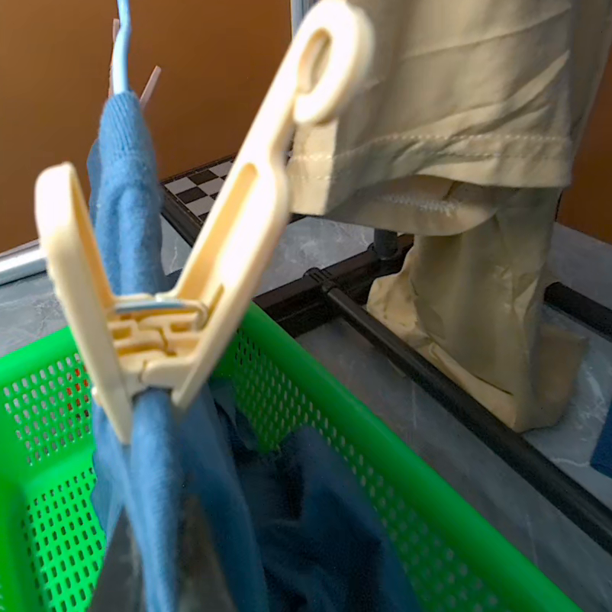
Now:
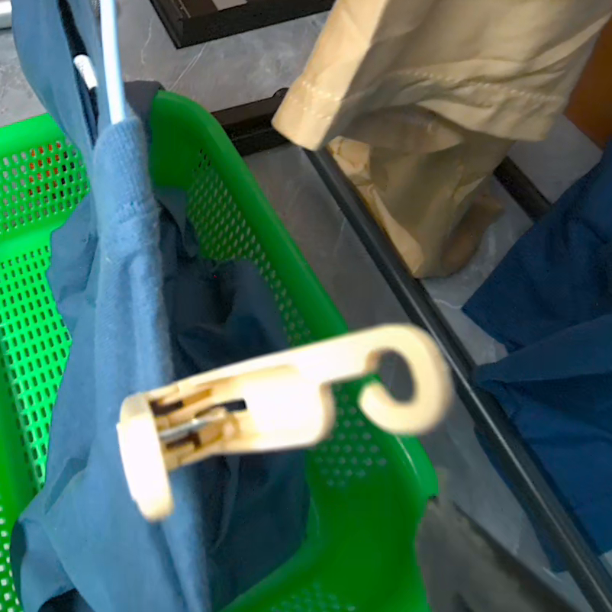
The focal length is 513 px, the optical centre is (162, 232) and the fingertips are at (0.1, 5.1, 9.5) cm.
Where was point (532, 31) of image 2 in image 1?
[496, 70]
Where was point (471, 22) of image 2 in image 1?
[437, 80]
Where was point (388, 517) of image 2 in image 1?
out of view
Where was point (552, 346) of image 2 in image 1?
out of view
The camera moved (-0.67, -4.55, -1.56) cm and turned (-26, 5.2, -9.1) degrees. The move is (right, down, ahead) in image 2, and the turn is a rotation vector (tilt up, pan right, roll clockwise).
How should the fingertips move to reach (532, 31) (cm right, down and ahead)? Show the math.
Match in image 1: (496, 70)
Lens distortion: small
Without the rotation = (496, 70) rotated by (26, -5.2, 9.1) degrees = (555, -157)
Disparity in y = -157 − 31 = -188 px
Pixels from centre = -157 − 232 = -389 px
Depth = (focal length × move down − pixels from centre × move ahead) ÷ disparity = (513 × (-4.55) − (-389) × (-1.56)) ÷ (-188) = (-2334.15 − 606.84) ÷ (-188) = -2940.99 ÷ (-188) = 15.6 cm
Right of the camera ≈ 11.3 cm
Down from the camera ≈ -5.7 cm
From the fingertips = (right, down, depth) − fingertips = (11.3, -5.7, 15.6) − (0.1, 5.1, 9.5) = (11.2, -10.8, 6.1) cm
Between the fingers? no
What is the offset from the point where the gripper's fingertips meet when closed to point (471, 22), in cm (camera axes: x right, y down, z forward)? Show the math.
Match in image 1: (437, 80)
Lens distortion: small
Without the rotation = (437, 80) rotated by (26, -5.2, 9.1) degrees = (486, -159)
Disparity in y = -159 − 22 = -181 px
Pixels from centre = -159 − 232 = -391 px
Depth = (focal length × move down − pixels from centre × move ahead) ÷ disparity = (513 × (-4.55) − (-391) × (-1.56)) ÷ (-181) = (-2334.15 − 609.96) ÷ (-181) = -2944.11 ÷ (-181) = 16.3 cm
Right of the camera ≈ 9.9 cm
Down from the camera ≈ -6.2 cm
From the fingertips = (right, down, depth) − fingertips = (9.9, -6.2, 16.3) − (0.1, 5.1, 9.5) = (9.8, -11.3, 6.8) cm
Between the fingers? no
